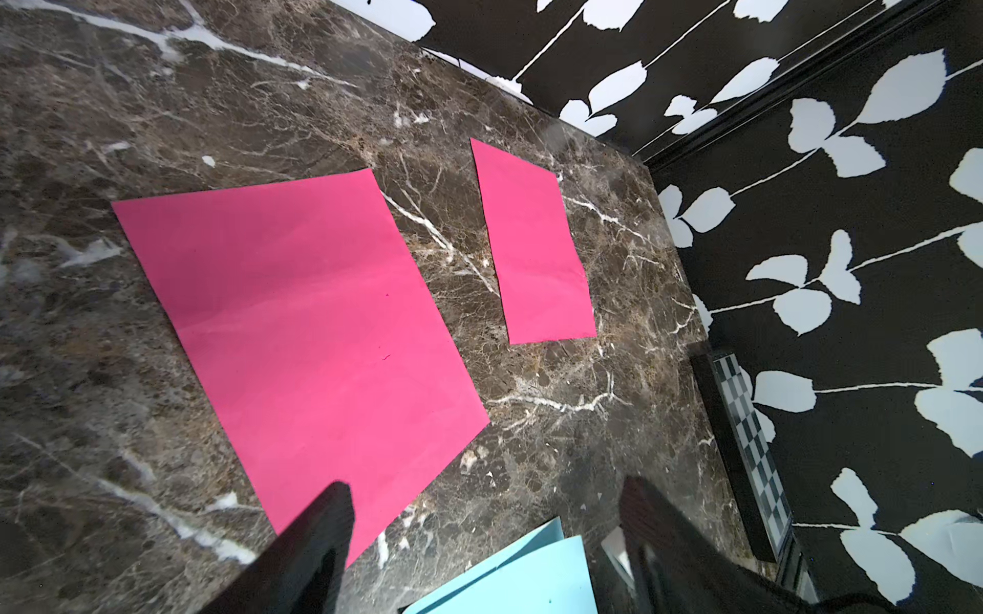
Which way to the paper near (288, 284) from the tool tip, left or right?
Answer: left
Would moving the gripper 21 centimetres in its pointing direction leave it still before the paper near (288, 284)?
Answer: no
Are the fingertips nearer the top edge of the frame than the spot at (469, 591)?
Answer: yes
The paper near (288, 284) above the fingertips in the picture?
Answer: yes
